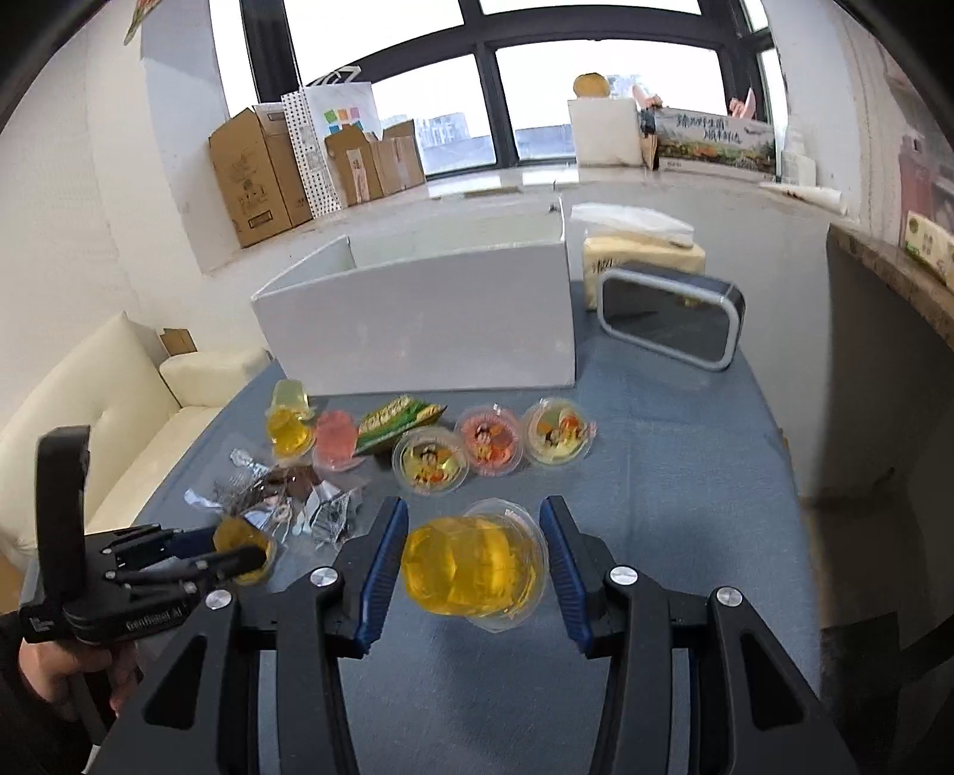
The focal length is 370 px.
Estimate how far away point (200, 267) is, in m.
0.736
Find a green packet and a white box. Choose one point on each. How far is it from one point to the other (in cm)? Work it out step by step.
Green packet: at (405, 412), depth ~ 25.4 cm
White box: at (478, 316), depth ~ 26.0 cm
Difference in the image plane ~ 8.7 cm
Depth difference = 26.0 - 25.4 = 0.6 cm
Straight-line distance = sqrt(difference in the image plane**2 + depth difference**2) = sqrt(8.7**2 + 0.6**2) = 8.7 cm
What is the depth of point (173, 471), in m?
0.306
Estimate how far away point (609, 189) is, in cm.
42.2
